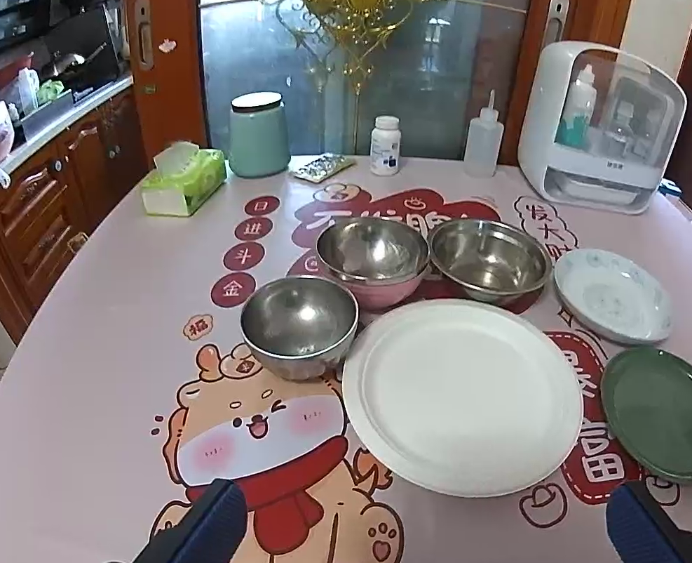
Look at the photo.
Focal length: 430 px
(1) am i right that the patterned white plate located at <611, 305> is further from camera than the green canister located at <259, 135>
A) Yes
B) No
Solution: B
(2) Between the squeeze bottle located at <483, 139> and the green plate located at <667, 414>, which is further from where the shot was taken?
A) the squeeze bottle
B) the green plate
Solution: A
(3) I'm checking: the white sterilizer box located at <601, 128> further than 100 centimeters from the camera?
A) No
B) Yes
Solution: A
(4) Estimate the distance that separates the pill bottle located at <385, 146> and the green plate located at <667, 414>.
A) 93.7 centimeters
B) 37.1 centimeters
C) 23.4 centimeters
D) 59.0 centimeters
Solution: D
